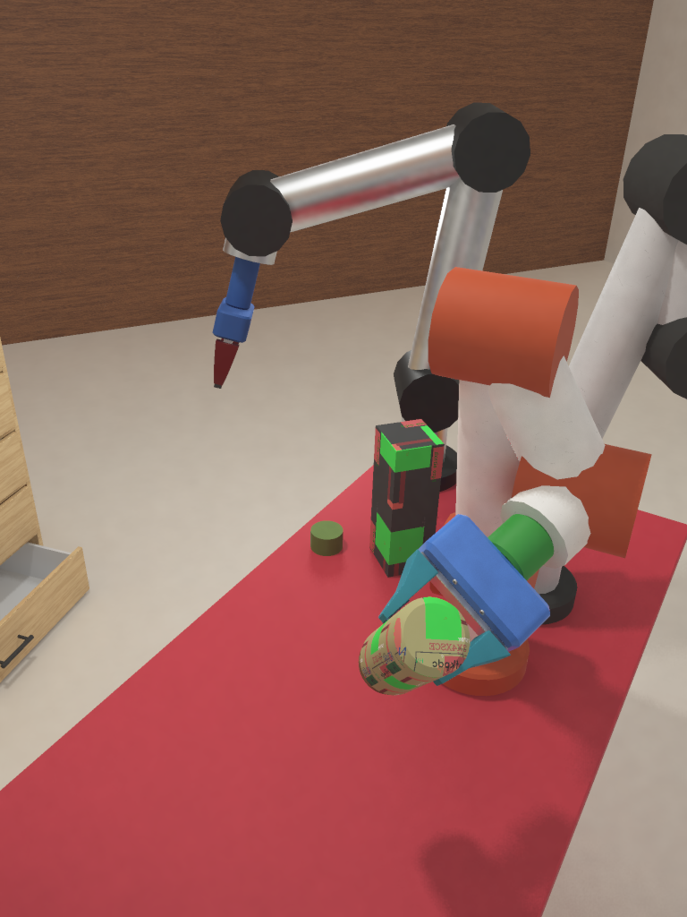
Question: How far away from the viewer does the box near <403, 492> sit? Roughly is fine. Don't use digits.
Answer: one hundred nine centimetres

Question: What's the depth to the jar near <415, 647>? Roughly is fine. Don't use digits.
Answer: fifty-nine centimetres

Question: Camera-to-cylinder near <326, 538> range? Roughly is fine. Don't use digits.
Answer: one hundred eighteen centimetres

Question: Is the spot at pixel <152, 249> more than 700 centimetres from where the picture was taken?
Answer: no

